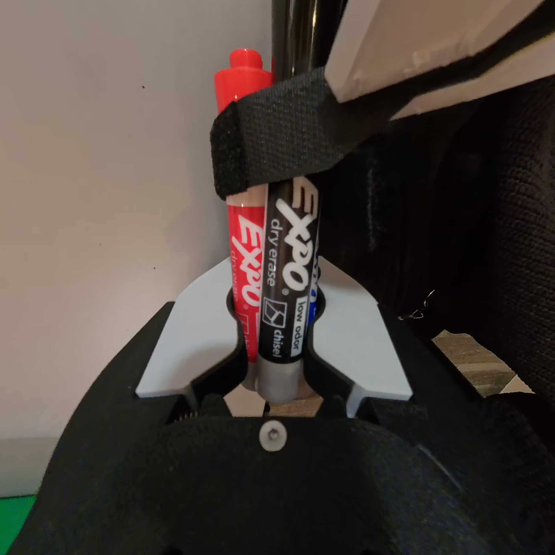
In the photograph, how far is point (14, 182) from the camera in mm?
105

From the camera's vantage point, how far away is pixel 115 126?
0.10 meters

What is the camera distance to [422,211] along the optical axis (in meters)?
0.21

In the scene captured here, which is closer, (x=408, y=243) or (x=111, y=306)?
(x=111, y=306)

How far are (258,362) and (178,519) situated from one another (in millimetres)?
52

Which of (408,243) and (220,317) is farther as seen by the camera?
(408,243)

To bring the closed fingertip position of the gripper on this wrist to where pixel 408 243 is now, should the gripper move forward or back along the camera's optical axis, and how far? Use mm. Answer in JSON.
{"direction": "forward", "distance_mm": 86}

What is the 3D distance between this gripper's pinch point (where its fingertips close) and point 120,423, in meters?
0.10

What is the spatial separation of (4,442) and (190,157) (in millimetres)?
258

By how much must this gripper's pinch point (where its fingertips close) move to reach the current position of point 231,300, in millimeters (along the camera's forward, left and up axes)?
(-46, 18, -19)

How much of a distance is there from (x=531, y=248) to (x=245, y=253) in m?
0.19

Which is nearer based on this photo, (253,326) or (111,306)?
(253,326)

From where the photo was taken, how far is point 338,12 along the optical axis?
0.05 m

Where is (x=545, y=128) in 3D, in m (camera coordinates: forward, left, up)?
(0.141, -0.162, 0.090)

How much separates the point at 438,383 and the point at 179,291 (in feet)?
0.45

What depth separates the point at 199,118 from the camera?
0.353 ft

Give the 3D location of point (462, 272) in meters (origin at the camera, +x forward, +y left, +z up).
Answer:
(0.214, -0.170, 0.004)

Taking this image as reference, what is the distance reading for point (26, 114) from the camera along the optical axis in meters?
0.10

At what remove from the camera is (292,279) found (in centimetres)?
7.3

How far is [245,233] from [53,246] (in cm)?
11.3

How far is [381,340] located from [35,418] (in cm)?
25.0

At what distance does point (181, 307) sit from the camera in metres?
0.09

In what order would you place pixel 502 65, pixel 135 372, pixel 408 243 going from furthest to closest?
pixel 408 243 > pixel 135 372 > pixel 502 65

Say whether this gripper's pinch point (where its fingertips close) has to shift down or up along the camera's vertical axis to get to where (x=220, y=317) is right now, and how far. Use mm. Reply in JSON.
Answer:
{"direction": "down", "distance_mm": 24}

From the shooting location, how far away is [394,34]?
34 millimetres

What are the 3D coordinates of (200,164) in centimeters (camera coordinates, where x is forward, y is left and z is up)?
(11.7, 3.9, 5.7)

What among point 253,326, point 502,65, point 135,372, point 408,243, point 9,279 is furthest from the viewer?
point 408,243
